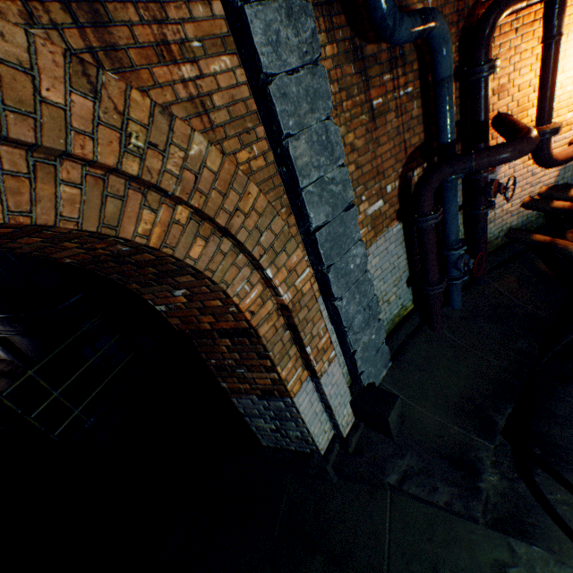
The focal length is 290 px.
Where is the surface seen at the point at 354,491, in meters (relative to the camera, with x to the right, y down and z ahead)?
(0.79, 2.40, 3.34)

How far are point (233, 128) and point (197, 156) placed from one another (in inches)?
20.4

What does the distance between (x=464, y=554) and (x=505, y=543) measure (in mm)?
376

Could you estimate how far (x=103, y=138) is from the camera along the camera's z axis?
128 cm

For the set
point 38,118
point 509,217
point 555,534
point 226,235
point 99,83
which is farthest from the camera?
point 509,217

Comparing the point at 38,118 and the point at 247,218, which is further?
the point at 247,218

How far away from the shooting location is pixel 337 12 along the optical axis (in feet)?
8.14

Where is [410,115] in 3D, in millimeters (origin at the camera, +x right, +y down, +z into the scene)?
(1439, -1979, 3324)

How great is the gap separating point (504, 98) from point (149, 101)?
4.65m

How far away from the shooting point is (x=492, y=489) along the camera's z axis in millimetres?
2936

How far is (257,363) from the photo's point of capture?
2.71 meters

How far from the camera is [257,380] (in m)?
2.88

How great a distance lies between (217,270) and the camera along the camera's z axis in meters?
2.01

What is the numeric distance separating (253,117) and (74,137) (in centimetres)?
129

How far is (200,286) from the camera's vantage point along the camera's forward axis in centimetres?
211

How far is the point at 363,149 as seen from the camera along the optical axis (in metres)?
3.05

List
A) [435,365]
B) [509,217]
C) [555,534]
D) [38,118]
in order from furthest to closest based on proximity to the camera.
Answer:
[509,217] > [435,365] > [555,534] > [38,118]

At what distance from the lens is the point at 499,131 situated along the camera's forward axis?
3490mm

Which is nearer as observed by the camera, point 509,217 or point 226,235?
point 226,235

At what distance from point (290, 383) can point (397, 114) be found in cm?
316

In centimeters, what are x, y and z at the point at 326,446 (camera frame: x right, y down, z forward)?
(48, 193, 347)

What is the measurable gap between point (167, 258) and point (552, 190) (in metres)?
5.82

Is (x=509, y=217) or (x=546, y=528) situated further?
(x=509, y=217)
